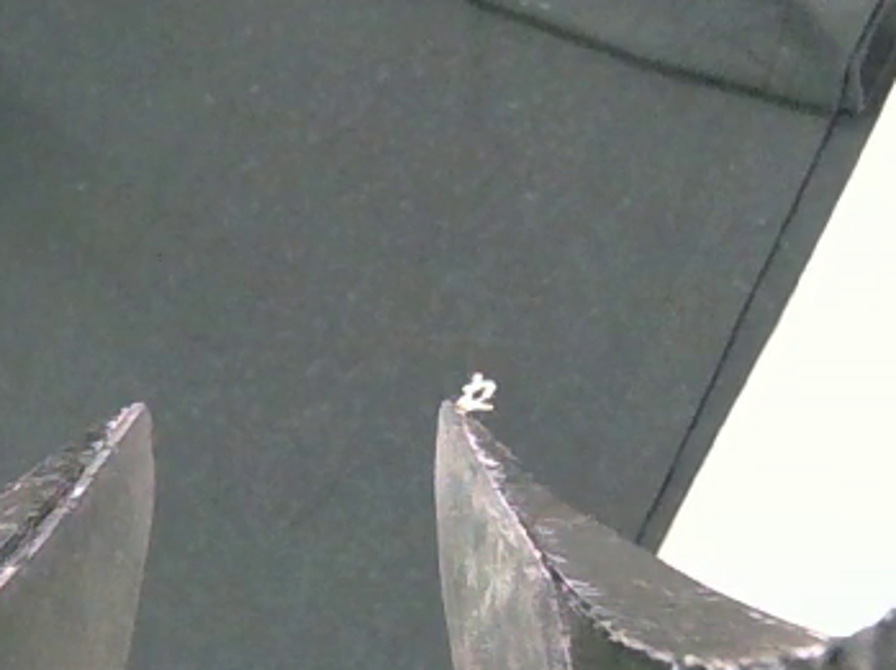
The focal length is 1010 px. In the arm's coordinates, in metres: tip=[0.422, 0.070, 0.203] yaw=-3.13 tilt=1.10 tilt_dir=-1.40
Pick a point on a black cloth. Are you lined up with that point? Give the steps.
Black cloth: pixel (68, 62)
Where the gripper would land if it went straight down: (489, 475)
Offset right in the picture ≈ -0.162 m
Offset up in the picture ≈ 0.164 m
Picture right, in the arm's axes = (cos(yaw), sin(yaw)) = (cos(-3.13), sin(-3.13)) = (-1.000, -0.012)
Picture up, in the arm's axes = (-sin(yaw), cos(yaw)) = (0.012, -1.000)
Move = offset right · picture right + offset up · picture up = -0.162 · (-1.000, -0.012) + 0.164 · (0.012, -1.000) = (0.164, -0.162) m
Target = tip + move = (0.422, 0.070) + (0.164, -0.162) = (0.586, -0.092) m
Length of the move = √(0.164² + (-0.162)²) = 0.231 m
Lined up (within 0.02 m)? 0.231 ≥ 0.02, so no
